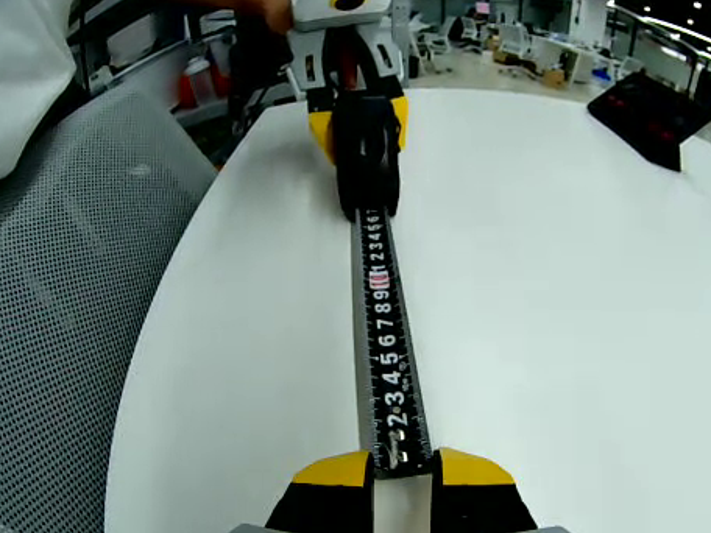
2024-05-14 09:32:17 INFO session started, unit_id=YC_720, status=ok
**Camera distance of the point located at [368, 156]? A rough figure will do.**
Looks like 22 centimeters.

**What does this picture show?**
A black measuring tape with white numbers is stretched over a white table between two black and yellow grippers.

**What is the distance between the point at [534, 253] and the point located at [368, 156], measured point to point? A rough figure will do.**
Approximately 13 centimeters.

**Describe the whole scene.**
A white table with a curved edge fills most of the view, with a black numbered tape stretched along it between black and yellow gripper jaws. A grey mesh surface is on the left, and a dark object sits at the right edge of the table. Behind is an office area with desks, chairs and boxes.

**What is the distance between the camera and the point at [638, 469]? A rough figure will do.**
Somewhere near 9 centimeters.

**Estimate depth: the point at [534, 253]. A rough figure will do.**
Looks like 20 centimeters.

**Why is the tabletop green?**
The tabletop is actually white, not green.

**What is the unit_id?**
YC_720

